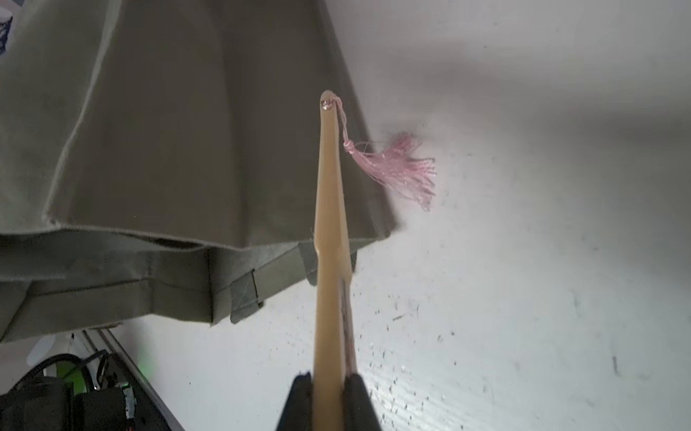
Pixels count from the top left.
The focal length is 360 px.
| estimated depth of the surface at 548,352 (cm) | 20.5 |
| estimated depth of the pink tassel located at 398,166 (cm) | 27.6 |
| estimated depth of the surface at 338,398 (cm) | 8.5 |
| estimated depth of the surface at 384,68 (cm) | 29.6 |
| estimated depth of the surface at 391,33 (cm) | 29.7 |
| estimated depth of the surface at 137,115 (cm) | 17.8 |
